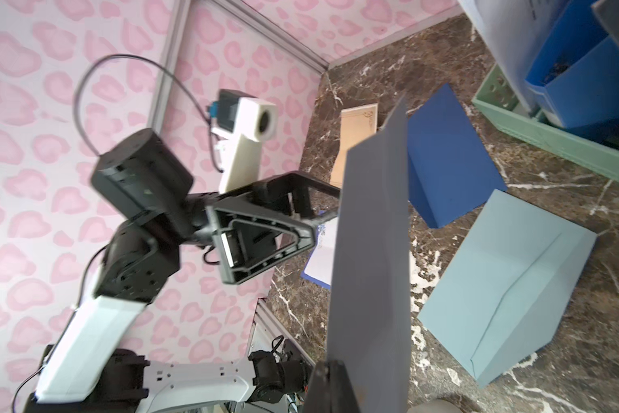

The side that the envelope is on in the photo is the right.
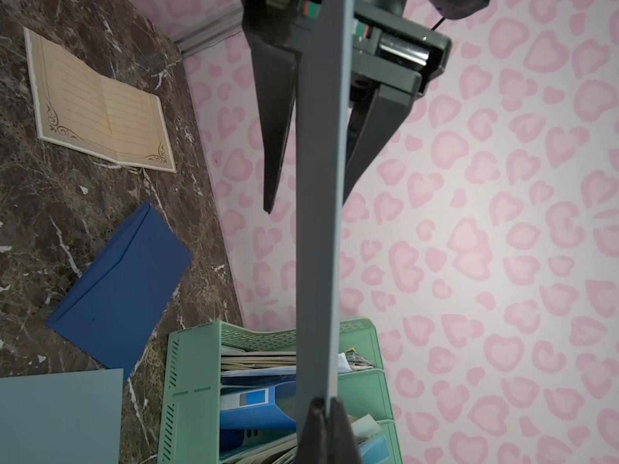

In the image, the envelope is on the left.
